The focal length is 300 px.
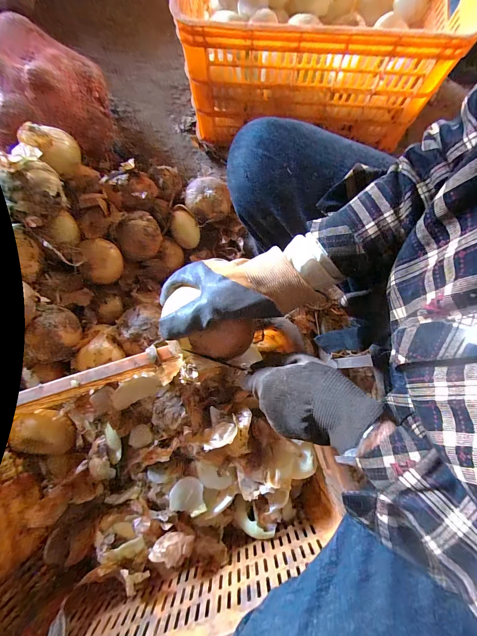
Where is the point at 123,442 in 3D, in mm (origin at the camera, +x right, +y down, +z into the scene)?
(-184, 199, 471)

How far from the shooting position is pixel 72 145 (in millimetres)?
519

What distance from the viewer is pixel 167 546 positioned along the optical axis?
41.3 centimetres

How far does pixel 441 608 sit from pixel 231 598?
252 mm

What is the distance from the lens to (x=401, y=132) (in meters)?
0.65

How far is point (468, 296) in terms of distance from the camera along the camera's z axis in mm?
177

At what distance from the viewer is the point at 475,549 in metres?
0.20

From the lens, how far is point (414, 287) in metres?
0.23

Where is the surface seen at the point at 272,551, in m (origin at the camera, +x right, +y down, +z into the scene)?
(0.050, 0.350, 0.443)

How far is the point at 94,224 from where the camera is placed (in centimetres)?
54.1

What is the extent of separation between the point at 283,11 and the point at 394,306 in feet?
2.45

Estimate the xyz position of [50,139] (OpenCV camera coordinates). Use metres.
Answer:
(-0.312, -0.296, 0.491)

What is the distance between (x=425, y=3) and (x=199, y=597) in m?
1.11

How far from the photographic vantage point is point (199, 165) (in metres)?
0.74

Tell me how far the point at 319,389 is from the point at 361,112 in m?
0.63

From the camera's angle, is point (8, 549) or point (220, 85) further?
point (220, 85)

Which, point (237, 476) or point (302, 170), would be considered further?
point (237, 476)

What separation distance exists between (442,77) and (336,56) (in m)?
0.20

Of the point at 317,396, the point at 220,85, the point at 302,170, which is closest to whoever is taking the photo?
the point at 317,396

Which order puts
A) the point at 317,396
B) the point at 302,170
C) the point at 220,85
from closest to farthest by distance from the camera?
the point at 317,396 → the point at 302,170 → the point at 220,85

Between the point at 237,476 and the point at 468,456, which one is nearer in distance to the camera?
the point at 468,456

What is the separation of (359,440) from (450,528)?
0.251ft

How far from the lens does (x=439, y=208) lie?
0.19m
